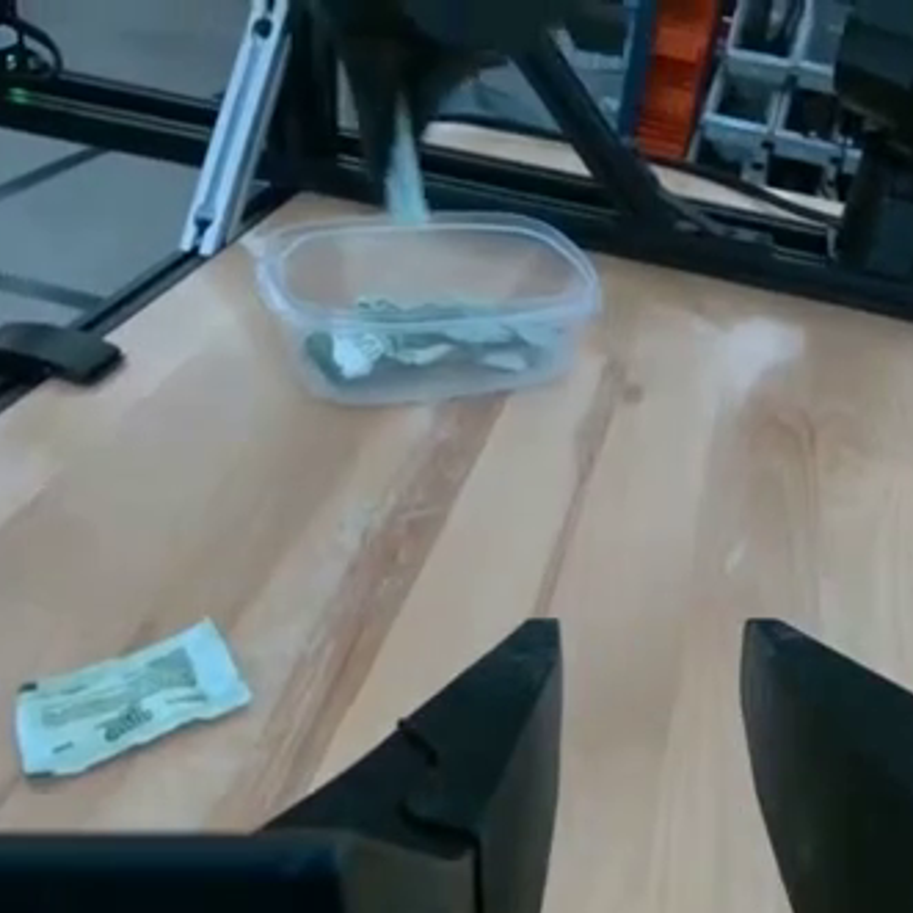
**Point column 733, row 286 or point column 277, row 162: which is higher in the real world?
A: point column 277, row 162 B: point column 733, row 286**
A

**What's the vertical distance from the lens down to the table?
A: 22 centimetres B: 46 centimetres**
A

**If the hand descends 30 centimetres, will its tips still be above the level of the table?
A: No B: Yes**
A

